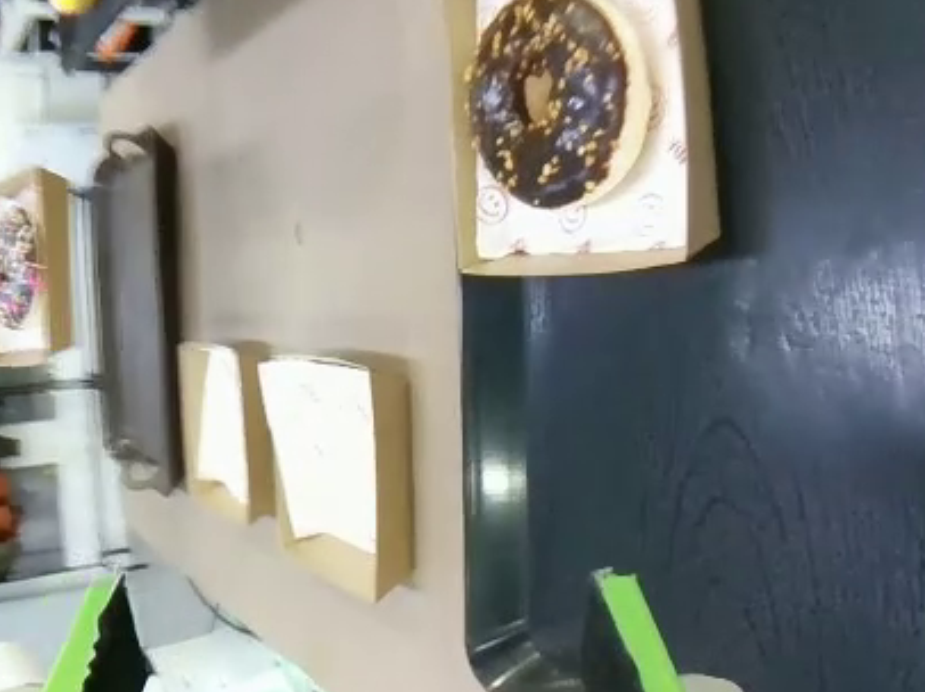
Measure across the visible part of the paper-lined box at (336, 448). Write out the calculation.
Physical span ≈ 15.2 cm
Edge pixels: (333, 361), (342, 588)
Apparent span = √((342 - 333)² + (588 - 361)²) = 227 px
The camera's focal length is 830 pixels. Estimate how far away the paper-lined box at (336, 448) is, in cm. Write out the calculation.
Depth = focal length × physical span / apparent span = 830 × 15.2 / 227 = 55.6 cm
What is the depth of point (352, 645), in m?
0.573
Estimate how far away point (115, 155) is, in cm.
95.2
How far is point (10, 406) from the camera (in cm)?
395.4
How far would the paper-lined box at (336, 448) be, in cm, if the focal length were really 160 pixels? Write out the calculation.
Depth = focal length × physical span / apparent span = 160 × 15.2 / 227 = 10.7 cm
